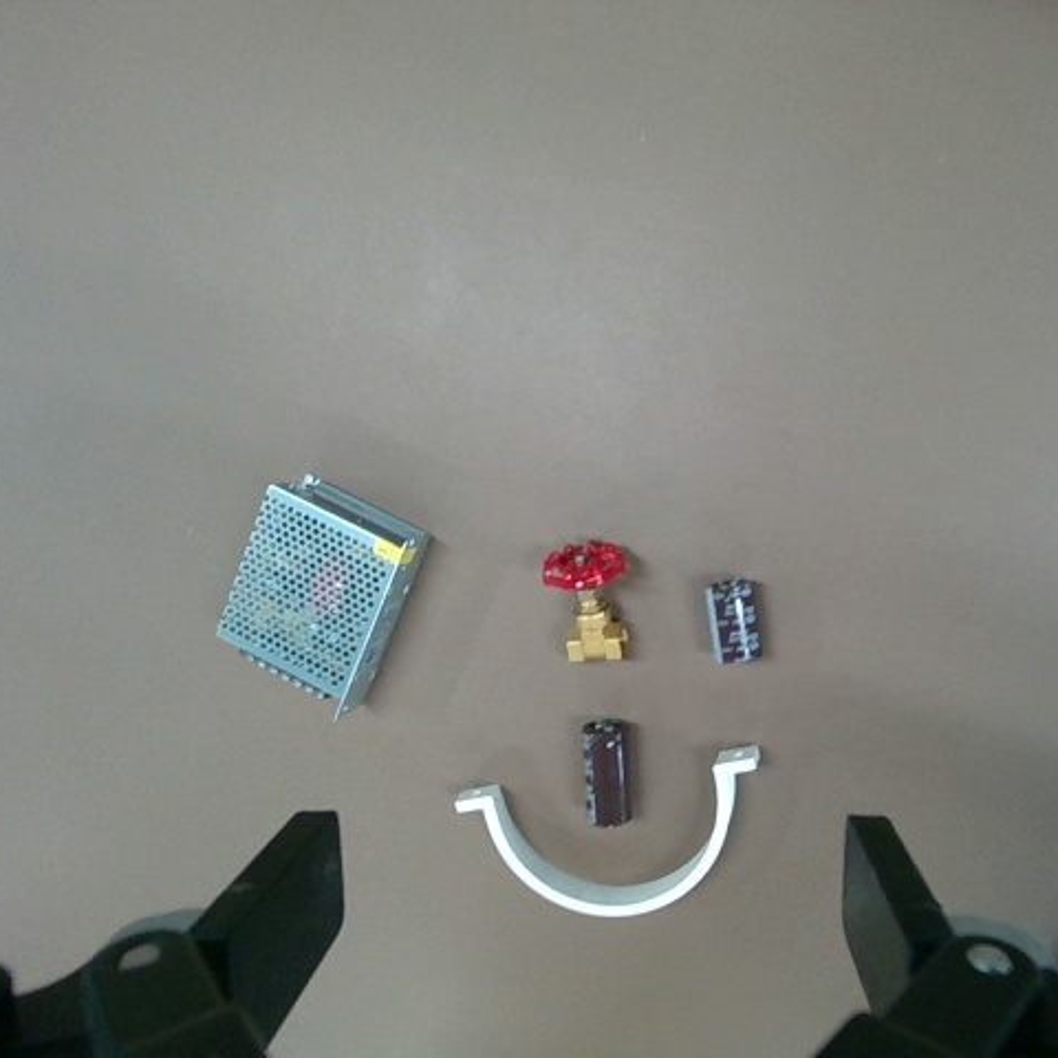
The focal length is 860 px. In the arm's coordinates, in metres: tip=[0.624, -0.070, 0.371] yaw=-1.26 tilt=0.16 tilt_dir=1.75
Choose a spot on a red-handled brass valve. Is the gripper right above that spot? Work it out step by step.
Red-handled brass valve: pixel (583, 567)
Going straight down, the gripper lands at: (725, 602)
Error right in the image ~ -0.082 m
Error up in the image ~ 0.022 m
Image right, in the arm's axes = (cos(yaw), sin(yaw)) = (cos(-1.26), sin(-1.26)) = (0.306, -0.952)
Image up, in the arm's axes = (-sin(yaw), cos(yaw)) = (0.952, 0.306)
Move = error right * image right + error up * image up = -0.082 * (0.306, -0.952) + 0.022 * (0.952, 0.306) = (-0.004, 0.085) m
Target = tip + move = (0.624, -0.070) + (-0.004, 0.085) = (0.620, 0.015) m
Distance to move = sqrt((-0.004)**2 + 0.085**2) = 0.085 m
Lined up (within 0.02 m)? 0.085 >= 0.02, so no
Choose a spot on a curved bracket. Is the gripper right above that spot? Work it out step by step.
Curved bracket: pixel (587, 898)
Going straight down, the gripper lands at: (725, 602)
Error right in the image ~ -0.091 m
Error up in the image ~ -0.196 m
Image right, in the arm's axes = (cos(yaw), sin(yaw)) = (cos(-1.26), sin(-1.26)) = (0.306, -0.952)
Image up, in the arm's axes = (-sin(yaw), cos(yaw)) = (0.952, 0.306)
Move = error right * image right + error up * image up = -0.091 * (0.306, -0.952) + (-0.196) * (0.952, 0.306) = (-0.214, 0.027) m
Target = tip + move = (0.624, -0.070) + (-0.214, 0.027) = (0.410, -0.043) m
Distance to move = sqrt((-0.214)**2 + 0.027**2) = 0.216 m
Lined up (within 0.02 m)? 0.216 >= 0.02, so no
